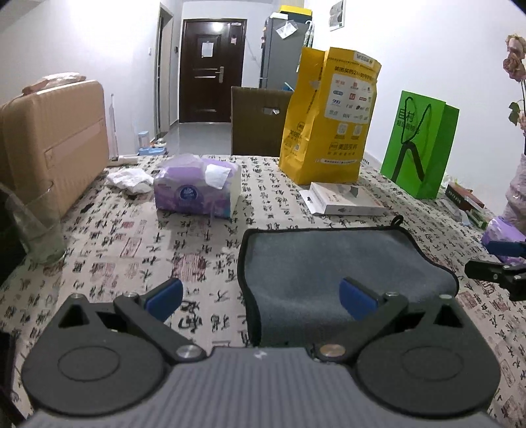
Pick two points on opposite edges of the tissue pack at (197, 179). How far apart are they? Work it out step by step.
Actual size: about 8.8 cm
Opposite edges: (194, 213), (200, 158)
Size in the image = sqrt((200 - 194)^2 + (213 - 158)^2) = 55 px
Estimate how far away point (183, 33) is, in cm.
335.0
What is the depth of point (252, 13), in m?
3.259
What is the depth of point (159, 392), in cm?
4.1
